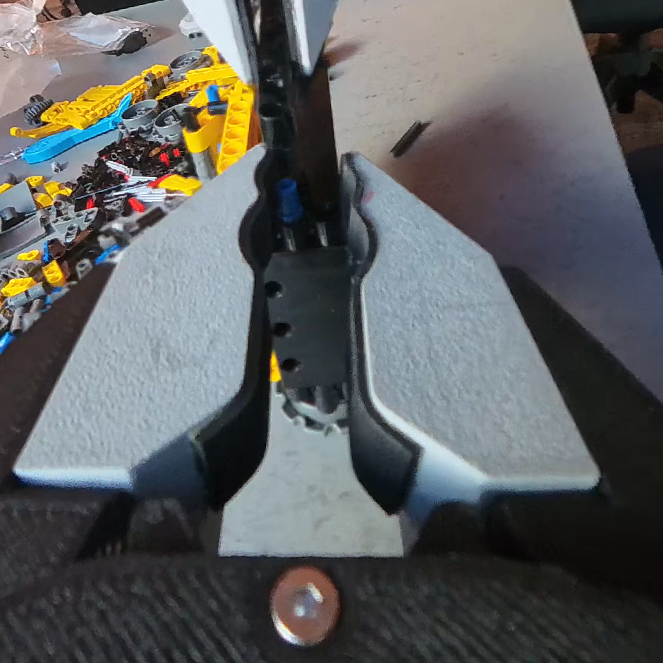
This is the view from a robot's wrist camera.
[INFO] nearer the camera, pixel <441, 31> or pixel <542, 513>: Pixel <542, 513>.
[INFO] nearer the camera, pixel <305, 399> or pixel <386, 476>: Pixel <386, 476>.
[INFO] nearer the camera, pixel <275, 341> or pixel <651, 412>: Pixel <651, 412>.
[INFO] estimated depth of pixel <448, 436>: 7 cm.
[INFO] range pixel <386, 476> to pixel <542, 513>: 2 cm.
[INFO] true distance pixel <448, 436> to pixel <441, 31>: 41 cm.
